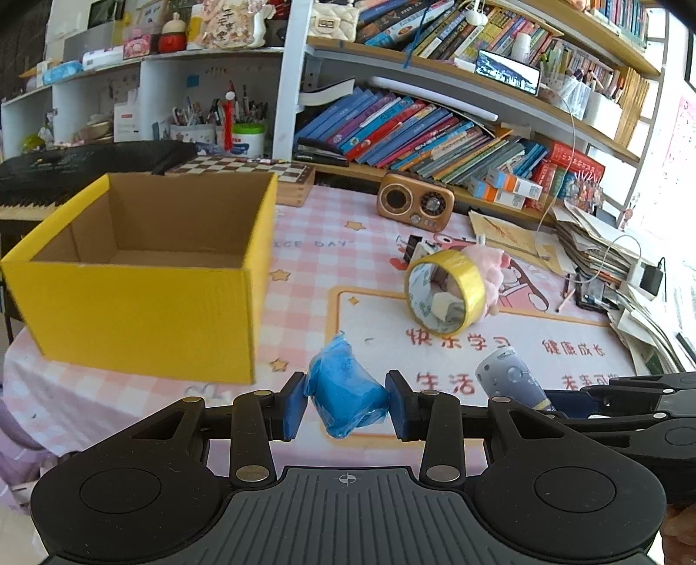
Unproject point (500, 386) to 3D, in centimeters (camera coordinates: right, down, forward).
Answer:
(9.4, 5.3, 18.1)

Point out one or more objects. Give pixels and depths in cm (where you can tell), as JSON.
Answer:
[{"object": "brown retro radio", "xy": [416, 202], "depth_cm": 54.6}, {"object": "crumpled blue packet", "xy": [344, 391], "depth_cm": 12.8}, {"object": "chessboard", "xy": [270, 167]}, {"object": "open yellow cardboard box", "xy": [144, 274], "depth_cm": 17.7}]

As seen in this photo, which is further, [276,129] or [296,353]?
[276,129]

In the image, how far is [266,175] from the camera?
343 mm

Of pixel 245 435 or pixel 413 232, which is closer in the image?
pixel 245 435

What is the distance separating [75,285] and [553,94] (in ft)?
2.81

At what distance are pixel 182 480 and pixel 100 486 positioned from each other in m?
0.02

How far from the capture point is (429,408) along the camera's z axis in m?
0.10

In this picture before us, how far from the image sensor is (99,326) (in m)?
0.20

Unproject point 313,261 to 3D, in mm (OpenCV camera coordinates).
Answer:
(-48, -51, 427)

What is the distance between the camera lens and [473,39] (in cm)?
51.6

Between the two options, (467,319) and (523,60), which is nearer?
(467,319)

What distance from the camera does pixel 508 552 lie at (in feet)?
0.12

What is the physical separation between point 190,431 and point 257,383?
0.642ft

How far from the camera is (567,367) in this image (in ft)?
1.12

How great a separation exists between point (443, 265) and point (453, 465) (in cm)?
26.6

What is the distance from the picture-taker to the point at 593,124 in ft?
1.71

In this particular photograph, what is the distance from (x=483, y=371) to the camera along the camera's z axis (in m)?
0.19
